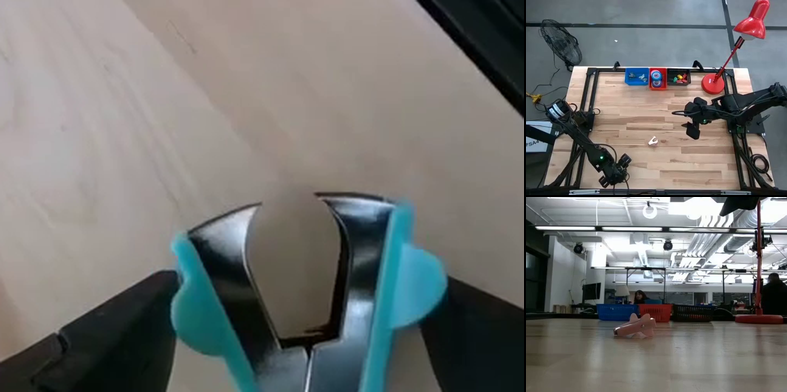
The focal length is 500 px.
Move the end effector until it points at the teal stapler remover at (300, 343) — how far in each direction, sideways and vertical? Answer: 0.1 cm to the left and 0.3 cm down in the gripper frame.
